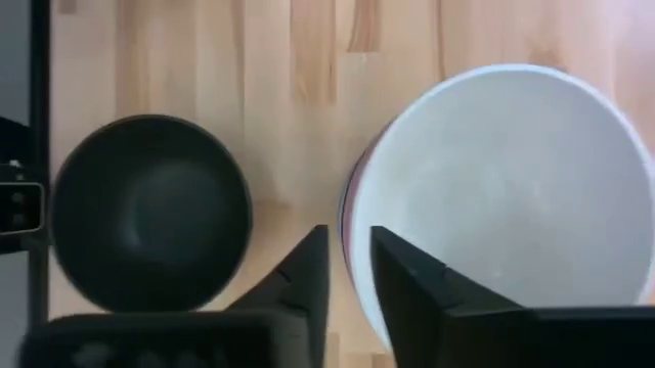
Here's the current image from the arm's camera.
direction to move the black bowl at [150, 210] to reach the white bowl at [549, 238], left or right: right
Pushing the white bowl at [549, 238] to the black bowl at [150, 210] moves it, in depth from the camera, farther
